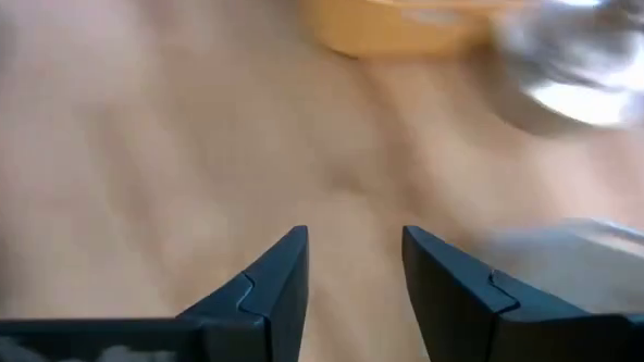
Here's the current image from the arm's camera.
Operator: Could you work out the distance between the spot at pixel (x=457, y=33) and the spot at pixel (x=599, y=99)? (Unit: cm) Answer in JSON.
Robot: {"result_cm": 10.8}
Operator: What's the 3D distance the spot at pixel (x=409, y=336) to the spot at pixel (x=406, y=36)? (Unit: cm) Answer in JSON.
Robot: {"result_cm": 18.6}
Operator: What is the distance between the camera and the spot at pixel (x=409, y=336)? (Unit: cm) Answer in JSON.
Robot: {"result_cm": 22.1}
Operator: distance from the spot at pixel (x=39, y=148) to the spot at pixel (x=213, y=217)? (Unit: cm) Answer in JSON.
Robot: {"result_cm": 10.4}
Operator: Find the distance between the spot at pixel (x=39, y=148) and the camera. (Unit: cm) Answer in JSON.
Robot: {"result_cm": 20.3}
